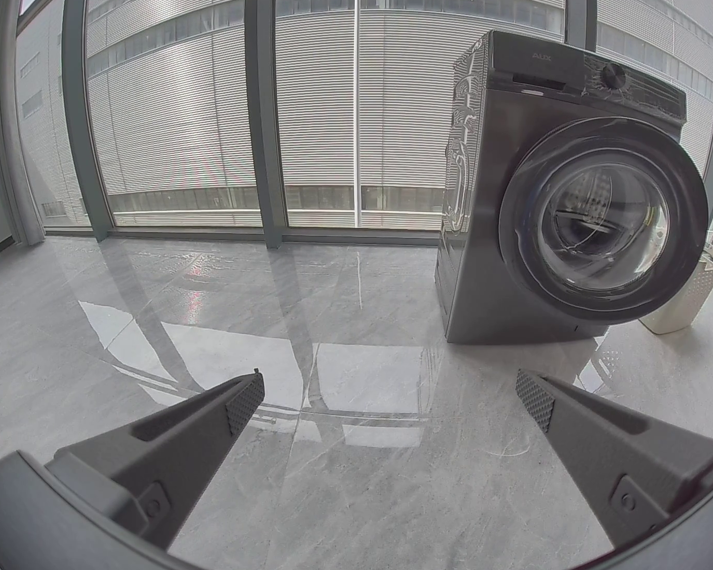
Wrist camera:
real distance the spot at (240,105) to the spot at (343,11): 66.7 cm
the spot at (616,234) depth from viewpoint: 51.9 cm
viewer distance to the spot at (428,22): 78.9 cm
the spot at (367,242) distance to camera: 140.5 cm
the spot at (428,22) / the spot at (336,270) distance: 120.4 cm
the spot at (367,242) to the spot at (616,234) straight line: 110.1 cm
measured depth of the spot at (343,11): 80.8 cm
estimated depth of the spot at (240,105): 109.5 cm
